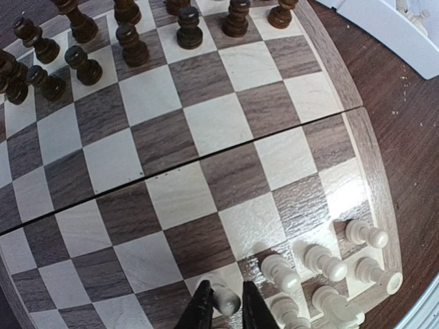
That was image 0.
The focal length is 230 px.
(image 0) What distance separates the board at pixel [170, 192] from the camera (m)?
Its depth is about 0.117 m.

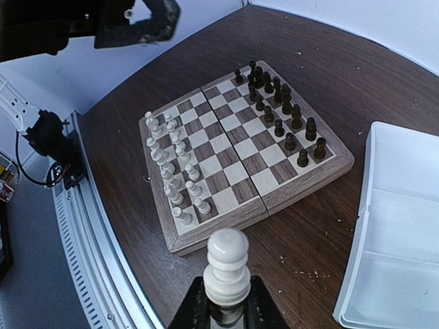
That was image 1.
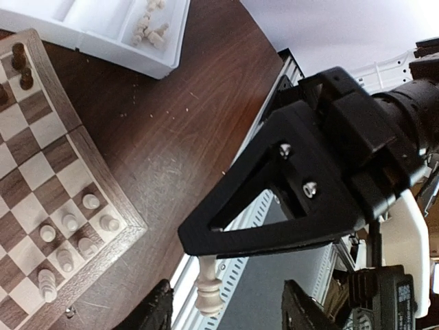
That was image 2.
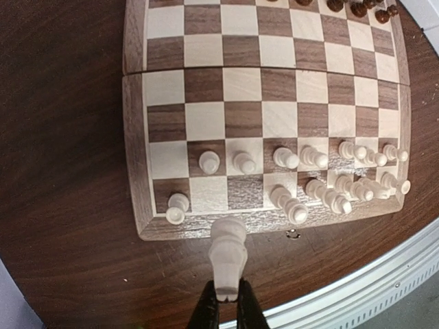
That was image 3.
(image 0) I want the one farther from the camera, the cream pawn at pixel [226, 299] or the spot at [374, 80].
The spot at [374, 80] is deeper.

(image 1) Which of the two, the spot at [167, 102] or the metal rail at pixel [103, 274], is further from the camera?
Looks like the spot at [167, 102].

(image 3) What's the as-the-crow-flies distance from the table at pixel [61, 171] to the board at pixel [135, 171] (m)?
0.096 m or so.

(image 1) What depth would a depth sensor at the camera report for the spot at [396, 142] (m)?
Depth: 0.282 m.

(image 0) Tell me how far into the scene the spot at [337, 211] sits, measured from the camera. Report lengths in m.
I'd say 0.127 m.

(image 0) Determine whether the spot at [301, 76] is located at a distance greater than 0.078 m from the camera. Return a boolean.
true

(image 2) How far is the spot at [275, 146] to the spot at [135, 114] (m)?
About 0.243 m, straight-line.

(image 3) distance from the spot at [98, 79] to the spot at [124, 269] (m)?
I get 0.199 m.

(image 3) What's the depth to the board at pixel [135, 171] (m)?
The board at pixel [135, 171] sits about 0.180 m away.

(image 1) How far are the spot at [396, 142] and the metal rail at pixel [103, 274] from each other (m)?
It's about 0.507 m.

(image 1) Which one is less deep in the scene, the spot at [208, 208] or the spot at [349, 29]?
That's the spot at [208, 208].

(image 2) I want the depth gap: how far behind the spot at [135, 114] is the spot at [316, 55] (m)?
Depth difference is 0.326 m.

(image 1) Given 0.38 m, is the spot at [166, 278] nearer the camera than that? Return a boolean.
true

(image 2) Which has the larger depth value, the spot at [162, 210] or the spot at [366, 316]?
Probably the spot at [162, 210].

